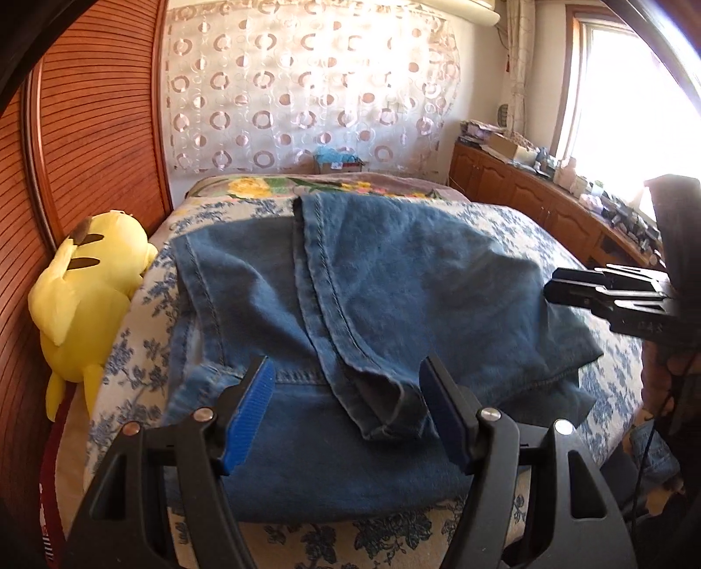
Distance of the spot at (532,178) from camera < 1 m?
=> no
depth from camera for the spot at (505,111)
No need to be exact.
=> 1.6 m
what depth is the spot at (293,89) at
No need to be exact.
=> 1.5 m
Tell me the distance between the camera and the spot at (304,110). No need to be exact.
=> 1.6 m
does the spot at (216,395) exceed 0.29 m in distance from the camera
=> no
